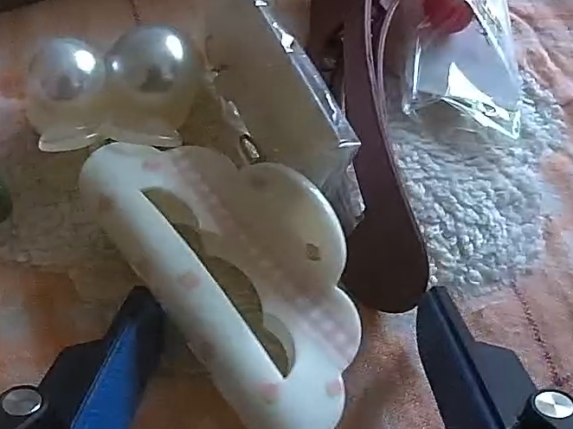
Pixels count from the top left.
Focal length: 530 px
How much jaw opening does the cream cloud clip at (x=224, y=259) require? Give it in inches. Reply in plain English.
Measured across, the cream cloud clip at (x=224, y=259) comes to 1.5 in.
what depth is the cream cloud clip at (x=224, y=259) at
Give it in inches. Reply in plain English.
The estimated depth of the cream cloud clip at (x=224, y=259) from the camera is 4.0 in.
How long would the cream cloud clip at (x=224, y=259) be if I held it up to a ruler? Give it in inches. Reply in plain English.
The longest side of the cream cloud clip at (x=224, y=259) is approximately 2.4 in.
